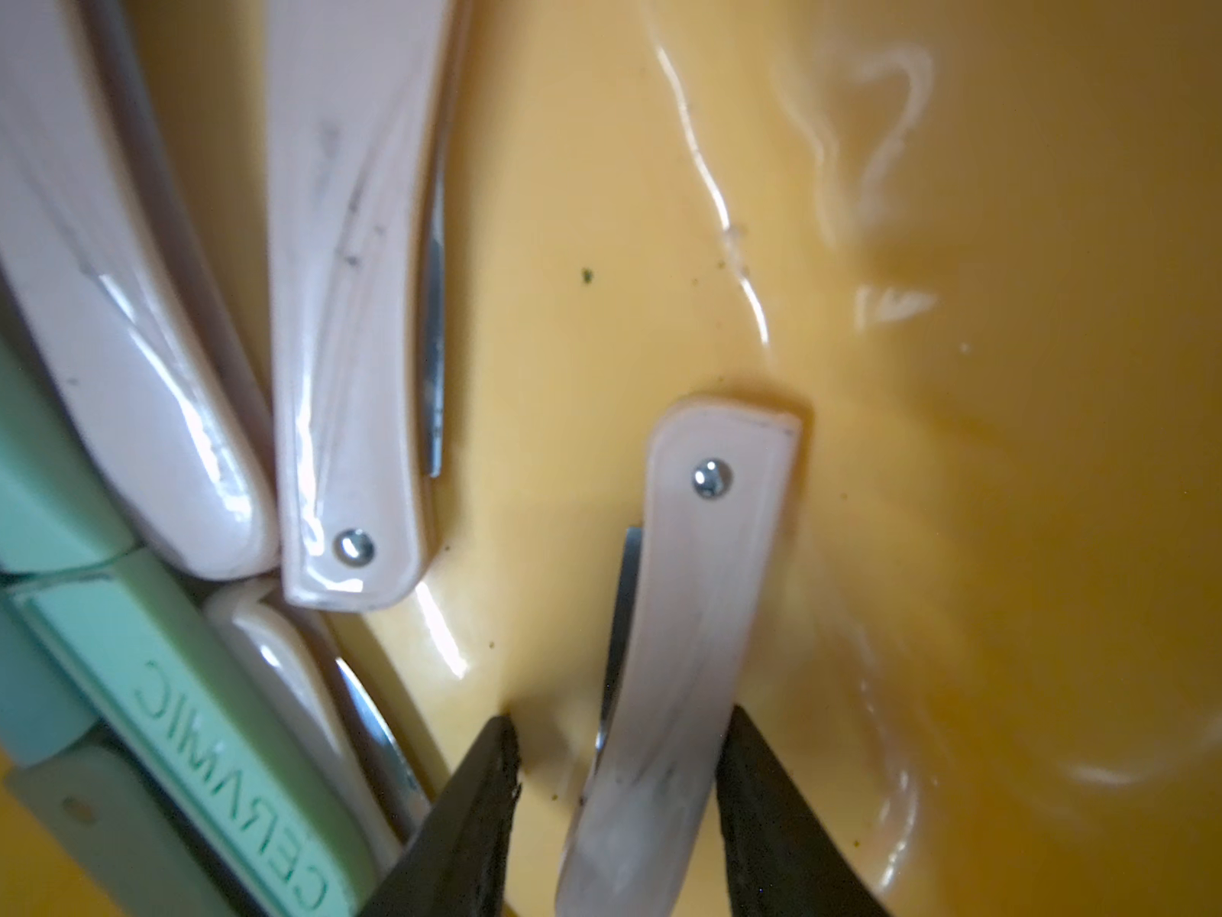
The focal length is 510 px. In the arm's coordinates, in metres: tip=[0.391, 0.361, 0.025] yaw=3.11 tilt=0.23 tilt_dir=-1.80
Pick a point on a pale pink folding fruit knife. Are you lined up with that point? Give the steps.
Pale pink folding fruit knife: pixel (683, 636)
Where the gripper would land: (612, 744)
Gap right in the image ≈ 0.010 m
Gap up in the image ≈ 0.026 m
Image right, in the arm's axes = (cos(yaw), sin(yaw)) = (cos(3.11), sin(3.11)) = (-1.000, 0.032)
Image up, in the arm's axes = (-sin(yaw), cos(yaw)) = (-0.032, -1.000)
Move = gap right × image right + gap up × image up = 0.010 × (-1.000, 0.032) + 0.026 × (-0.032, -1.000) = (-0.011, -0.026) m
Goal = tip + move = (0.391, 0.361) + (-0.011, -0.026) = (0.380, 0.335) m
Length of the move = √((-0.011)² + (-0.026)²) = 0.028 m
Lined up (within 0.02 m)? 0.028 ≥ 0.02, so no
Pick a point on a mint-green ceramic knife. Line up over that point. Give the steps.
Mint-green ceramic knife: pixel (200, 698)
Where the gripper would land: (612, 744)
Gap right in the image ≈ -0.063 m
Gap up in the image ≈ 0.020 m
Image right, in the arm's axes = (cos(yaw), sin(yaw)) = (cos(3.11), sin(3.11)) = (-1.000, 0.032)
Image up, in the arm's axes = (-sin(yaw), cos(yaw)) = (-0.032, -1.000)
Move = gap right × image right + gap up × image up = -0.063 × (-1.000, 0.032) + 0.020 × (-0.032, -1.000) = (0.062, -0.022) m
Goal = tip + move = (0.391, 0.361) + (0.062, -0.022) = (0.453, 0.339) m
Length of the move = √(0.062² + (-0.022)²) = 0.066 m
Already lined up (within 0.02 m)? 0.066 ≥ 0.02, so no
